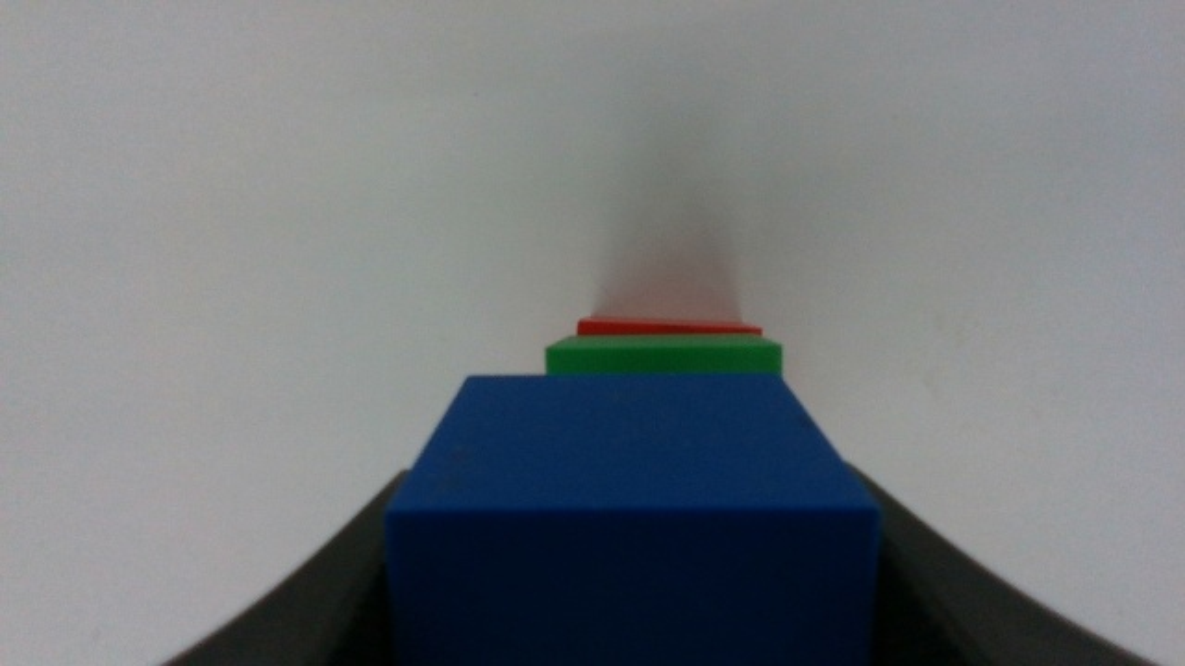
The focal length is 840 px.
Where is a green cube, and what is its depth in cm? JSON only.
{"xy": [586, 354], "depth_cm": 19.8}
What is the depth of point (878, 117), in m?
0.264
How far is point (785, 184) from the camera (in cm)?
26.5
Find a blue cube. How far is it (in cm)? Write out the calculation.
Location: (636, 515)
Edges: (386, 519), (878, 519)
Apparent size = 878 - 386 = 492 px
Real size ≈ 5.6 cm
Depth = focal length · real size / apparent size = 840 · 5.6 / 492 = 9.6 cm
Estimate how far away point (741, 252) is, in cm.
26.6
